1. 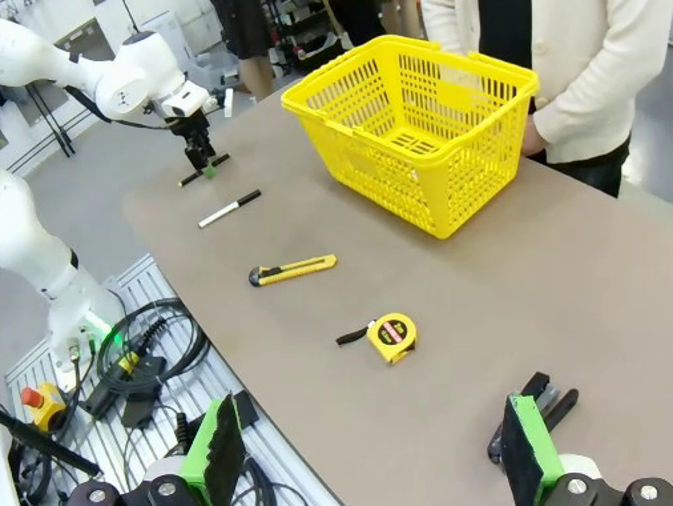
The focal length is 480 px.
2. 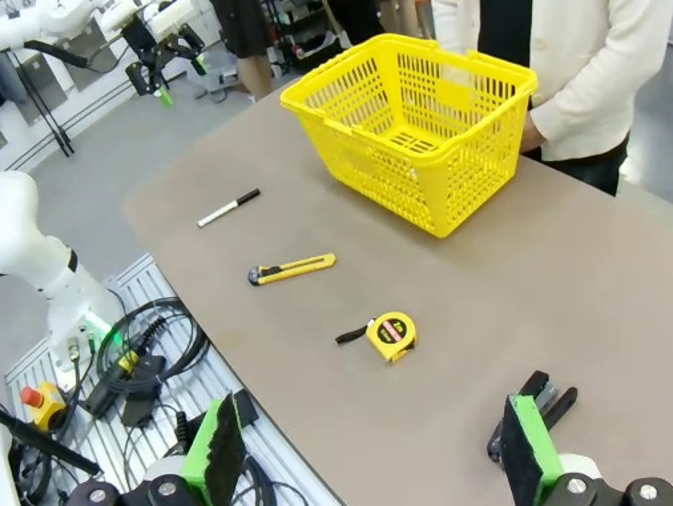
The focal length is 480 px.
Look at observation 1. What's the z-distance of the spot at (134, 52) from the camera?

31.5 inches.

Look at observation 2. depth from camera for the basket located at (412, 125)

35.9 inches.

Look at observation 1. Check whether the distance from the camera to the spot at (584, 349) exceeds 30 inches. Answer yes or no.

No.

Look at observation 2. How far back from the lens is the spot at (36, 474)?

30.5 inches.

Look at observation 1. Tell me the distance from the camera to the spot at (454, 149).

22.1 inches.

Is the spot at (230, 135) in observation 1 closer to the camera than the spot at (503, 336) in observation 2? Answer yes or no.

No.

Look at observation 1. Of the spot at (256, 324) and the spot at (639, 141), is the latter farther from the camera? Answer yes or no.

Yes.

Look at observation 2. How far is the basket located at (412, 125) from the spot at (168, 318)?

25.0 inches.

